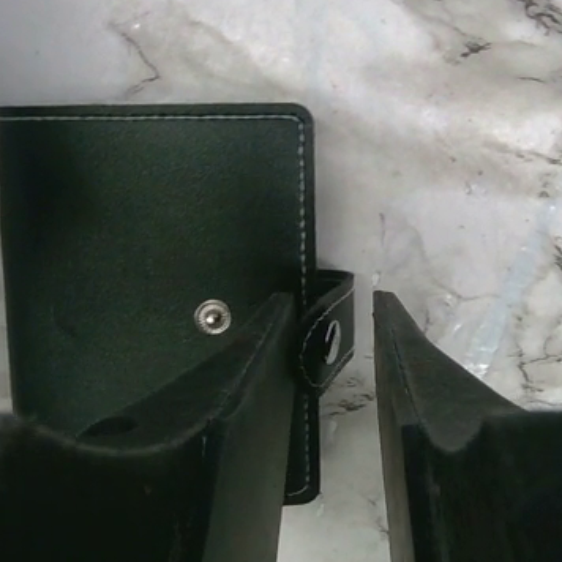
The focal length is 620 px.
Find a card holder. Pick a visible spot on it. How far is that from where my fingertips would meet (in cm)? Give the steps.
Where the fingertips would meet: at (332, 308), depth ~ 14.9 cm
Card holder: at (155, 221), depth ~ 14.8 cm
Ahead = object depth - fingertip depth = 14.8 - 14.9 = -0.1 cm
Right of the fingertips ~ -4.2 cm
Down from the fingertips ~ -2.1 cm
Straight-line distance = sqrt(ahead**2 + right**2 + down**2) = sqrt((-0.1)**2 + (-4.2)**2 + (-2.1)**2) = 4.7 cm
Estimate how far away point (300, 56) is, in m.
0.162
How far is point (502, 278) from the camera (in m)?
0.175
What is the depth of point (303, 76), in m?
0.163
